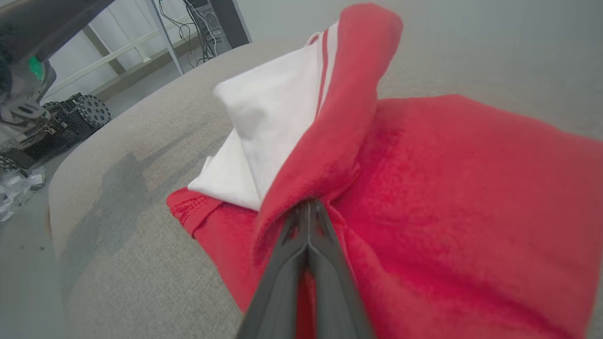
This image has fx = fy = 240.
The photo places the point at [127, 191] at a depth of 24.8 cm.
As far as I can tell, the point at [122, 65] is 203.6 cm from the camera.
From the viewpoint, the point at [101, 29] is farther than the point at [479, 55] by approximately 164.4 cm.
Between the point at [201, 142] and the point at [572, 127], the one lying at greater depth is the point at [201, 142].
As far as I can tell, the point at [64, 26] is 13.8 cm from the camera.
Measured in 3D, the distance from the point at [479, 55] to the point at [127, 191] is 38.1 cm.
